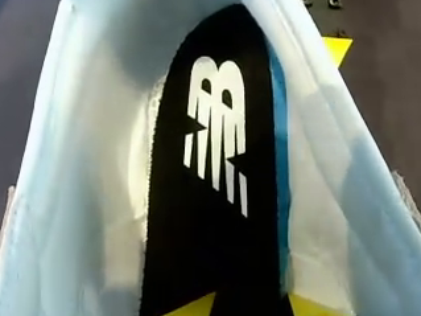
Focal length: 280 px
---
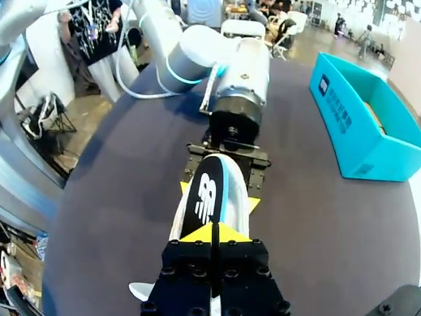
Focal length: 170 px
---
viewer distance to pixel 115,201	11.3 inches.
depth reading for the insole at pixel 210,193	6.2 inches.
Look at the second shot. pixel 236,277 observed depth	2.5 inches.
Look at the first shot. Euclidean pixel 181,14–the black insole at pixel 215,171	2.6 inches.
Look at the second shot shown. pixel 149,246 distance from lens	9.5 inches.
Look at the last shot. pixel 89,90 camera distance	82.5 inches.
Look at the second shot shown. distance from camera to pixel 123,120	16.8 inches.
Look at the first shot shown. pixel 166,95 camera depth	4.7 inches.
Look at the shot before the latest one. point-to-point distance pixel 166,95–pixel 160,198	1.7 inches.
